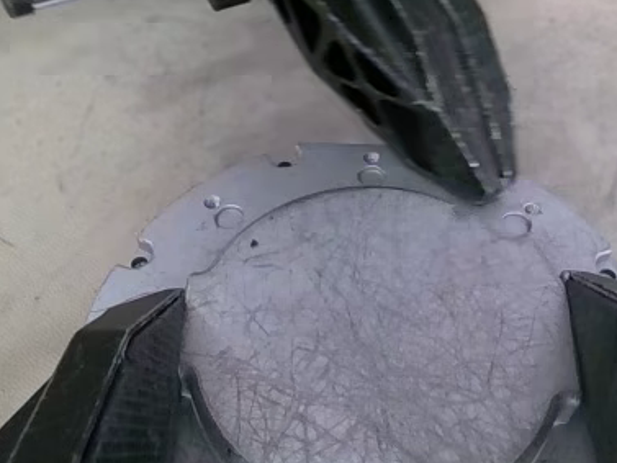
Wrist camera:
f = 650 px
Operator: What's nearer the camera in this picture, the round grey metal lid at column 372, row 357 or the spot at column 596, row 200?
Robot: The round grey metal lid at column 372, row 357 is the nearer one.
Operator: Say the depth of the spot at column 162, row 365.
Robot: Its depth is about 9.1 cm.
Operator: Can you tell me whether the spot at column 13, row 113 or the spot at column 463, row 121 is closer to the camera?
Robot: Closer: the spot at column 463, row 121
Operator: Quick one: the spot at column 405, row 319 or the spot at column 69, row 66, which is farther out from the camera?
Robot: The spot at column 69, row 66, by depth.
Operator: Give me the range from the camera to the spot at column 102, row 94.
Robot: 19.1 cm.
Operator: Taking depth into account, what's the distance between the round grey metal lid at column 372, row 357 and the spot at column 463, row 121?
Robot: I get 4.6 cm.
